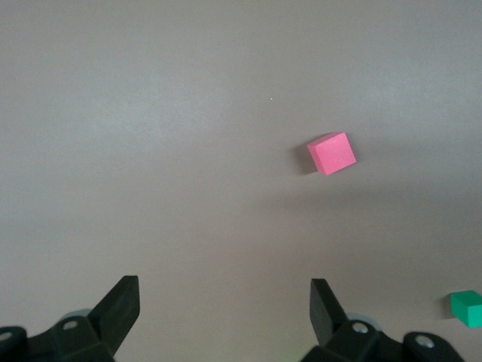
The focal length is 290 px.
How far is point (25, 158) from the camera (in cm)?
58.9
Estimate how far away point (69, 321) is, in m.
0.104
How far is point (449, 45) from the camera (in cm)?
54.6
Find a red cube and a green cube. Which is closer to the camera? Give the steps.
Red cube: at (332, 152), depth ≈ 52.4 cm
Green cube: at (467, 308), depth ≈ 59.2 cm
Compare the depths: 52.4 < 59.2
Closer to the camera: red cube
